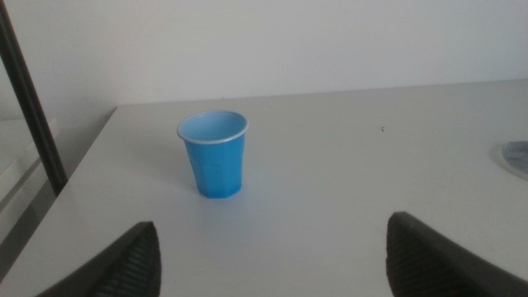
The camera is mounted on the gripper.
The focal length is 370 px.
Prompt: How far are the gripper fingertips from the cup (centimeters)?
Response: around 30.1 cm

